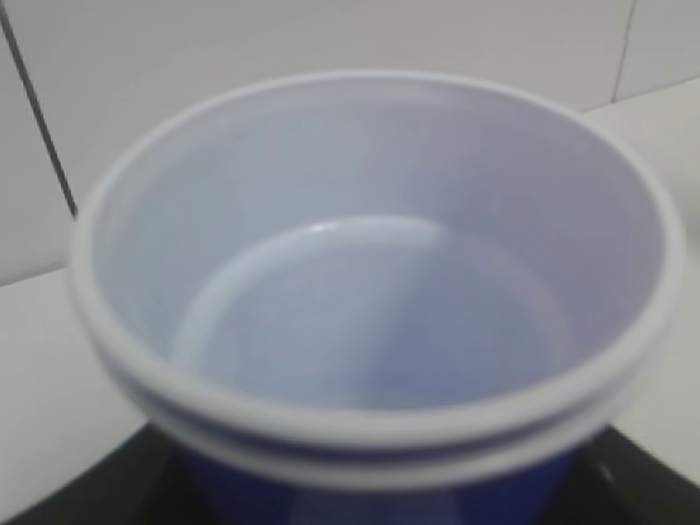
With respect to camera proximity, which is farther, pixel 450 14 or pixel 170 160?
pixel 450 14

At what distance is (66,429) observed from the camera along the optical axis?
274 mm

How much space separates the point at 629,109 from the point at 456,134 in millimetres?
435

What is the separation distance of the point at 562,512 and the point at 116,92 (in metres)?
0.308

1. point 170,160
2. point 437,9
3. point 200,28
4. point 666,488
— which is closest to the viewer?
point 666,488

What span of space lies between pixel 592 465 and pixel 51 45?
0.310 meters

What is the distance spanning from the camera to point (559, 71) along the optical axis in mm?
457

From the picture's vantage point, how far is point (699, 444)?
246mm

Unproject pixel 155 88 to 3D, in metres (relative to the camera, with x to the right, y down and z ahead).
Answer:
(-0.104, -0.093, 0.334)

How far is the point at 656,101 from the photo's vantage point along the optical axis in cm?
49.6

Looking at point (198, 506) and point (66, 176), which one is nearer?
point (198, 506)

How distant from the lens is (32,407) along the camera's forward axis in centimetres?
28.5

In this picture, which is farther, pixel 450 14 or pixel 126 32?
pixel 450 14

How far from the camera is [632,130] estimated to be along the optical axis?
460mm

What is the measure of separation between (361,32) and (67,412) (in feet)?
0.842

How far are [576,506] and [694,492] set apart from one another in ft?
0.048

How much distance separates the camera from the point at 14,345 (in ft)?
1.044

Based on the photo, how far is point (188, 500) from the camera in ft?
0.288

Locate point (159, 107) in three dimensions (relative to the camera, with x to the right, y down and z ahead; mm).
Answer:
(-104, -84, 341)

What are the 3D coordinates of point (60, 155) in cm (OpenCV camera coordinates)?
(-15.2, -5.6, 33.2)

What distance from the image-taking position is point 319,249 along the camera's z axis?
122 mm

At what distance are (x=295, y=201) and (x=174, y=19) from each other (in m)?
0.245

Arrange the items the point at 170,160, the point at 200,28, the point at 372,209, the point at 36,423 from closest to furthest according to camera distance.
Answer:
1. the point at 170,160
2. the point at 372,209
3. the point at 36,423
4. the point at 200,28
